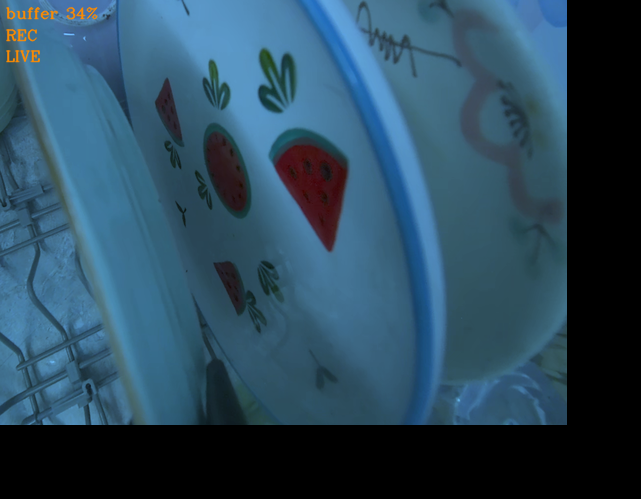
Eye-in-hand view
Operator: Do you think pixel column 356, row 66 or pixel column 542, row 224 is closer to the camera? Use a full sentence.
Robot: Looking at pixel column 356, row 66 and pixel column 542, row 224, what sits nearer the lens is pixel column 356, row 66.
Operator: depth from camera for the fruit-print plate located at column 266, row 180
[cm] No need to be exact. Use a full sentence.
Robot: Measured from the camera, the fruit-print plate located at column 266, row 180 is 11 cm away.
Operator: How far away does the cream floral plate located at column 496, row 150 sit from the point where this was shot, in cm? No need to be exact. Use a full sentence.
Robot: From the lens, the cream floral plate located at column 496, row 150 is about 11 cm away.
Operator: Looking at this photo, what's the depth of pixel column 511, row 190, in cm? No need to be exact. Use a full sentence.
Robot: The camera is separated from pixel column 511, row 190 by 11 cm.
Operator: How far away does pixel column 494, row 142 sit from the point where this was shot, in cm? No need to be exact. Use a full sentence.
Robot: The distance between the lens and pixel column 494, row 142 is 11 cm.
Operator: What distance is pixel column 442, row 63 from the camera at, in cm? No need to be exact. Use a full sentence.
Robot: The camera sees pixel column 442, row 63 at a depth of 11 cm.
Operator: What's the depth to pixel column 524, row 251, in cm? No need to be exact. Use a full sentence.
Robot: In this image, the depth of pixel column 524, row 251 is roughly 11 cm.
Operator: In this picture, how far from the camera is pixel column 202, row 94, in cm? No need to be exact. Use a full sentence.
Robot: Pixel column 202, row 94 appears at a camera distance of 12 cm.
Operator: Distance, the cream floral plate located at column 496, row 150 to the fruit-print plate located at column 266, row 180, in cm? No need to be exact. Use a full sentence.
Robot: Measured in 3D, the distance from the cream floral plate located at column 496, row 150 to the fruit-print plate located at column 266, row 180 is 6 cm.
